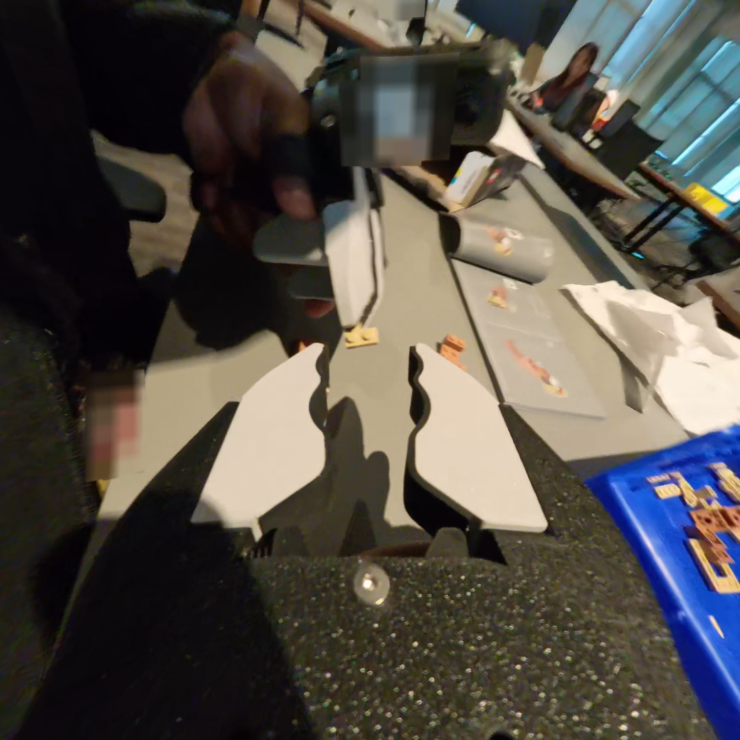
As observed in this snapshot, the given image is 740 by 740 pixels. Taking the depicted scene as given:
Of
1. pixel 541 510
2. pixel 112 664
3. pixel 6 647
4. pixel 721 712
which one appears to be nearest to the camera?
pixel 112 664

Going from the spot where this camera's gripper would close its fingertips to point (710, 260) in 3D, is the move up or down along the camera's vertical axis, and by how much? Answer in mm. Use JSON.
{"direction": "up", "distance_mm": 1202}

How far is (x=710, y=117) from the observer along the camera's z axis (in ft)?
15.950

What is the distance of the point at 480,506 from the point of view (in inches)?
2.58

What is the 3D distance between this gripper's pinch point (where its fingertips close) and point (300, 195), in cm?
7.9

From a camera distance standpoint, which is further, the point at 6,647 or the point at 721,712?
the point at 721,712

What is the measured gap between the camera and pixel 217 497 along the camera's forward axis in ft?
0.217

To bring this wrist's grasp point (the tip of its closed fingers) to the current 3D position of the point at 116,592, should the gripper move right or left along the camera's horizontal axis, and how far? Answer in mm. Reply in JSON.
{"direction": "left", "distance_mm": 42}

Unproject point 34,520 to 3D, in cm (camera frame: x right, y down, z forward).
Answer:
(-12.1, 5.4, 11.2)

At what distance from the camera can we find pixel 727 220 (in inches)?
130.95

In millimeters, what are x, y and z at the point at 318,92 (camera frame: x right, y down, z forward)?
(-25, -133, 148)

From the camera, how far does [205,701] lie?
0.038m

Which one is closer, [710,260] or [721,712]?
[721,712]

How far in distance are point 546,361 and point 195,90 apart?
0.336 meters

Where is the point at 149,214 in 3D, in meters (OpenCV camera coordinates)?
(-0.231, -0.164, 0.326)

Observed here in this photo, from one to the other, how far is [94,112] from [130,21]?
6.2 centimetres

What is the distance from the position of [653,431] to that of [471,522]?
371mm

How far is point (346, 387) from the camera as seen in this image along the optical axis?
20.3 centimetres

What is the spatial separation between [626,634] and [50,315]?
0.203m

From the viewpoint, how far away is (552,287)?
16.87 inches

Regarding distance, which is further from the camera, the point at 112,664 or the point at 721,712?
the point at 721,712

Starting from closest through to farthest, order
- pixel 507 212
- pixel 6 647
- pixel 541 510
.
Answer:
1. pixel 541 510
2. pixel 6 647
3. pixel 507 212

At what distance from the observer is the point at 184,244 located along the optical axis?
124.3cm

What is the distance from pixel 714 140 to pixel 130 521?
26.749ft

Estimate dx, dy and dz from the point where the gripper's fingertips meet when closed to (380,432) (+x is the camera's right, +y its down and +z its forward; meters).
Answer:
(0.007, 0.049, 0.050)

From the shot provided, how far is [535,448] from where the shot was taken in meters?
0.080

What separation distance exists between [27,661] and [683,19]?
8.751 m
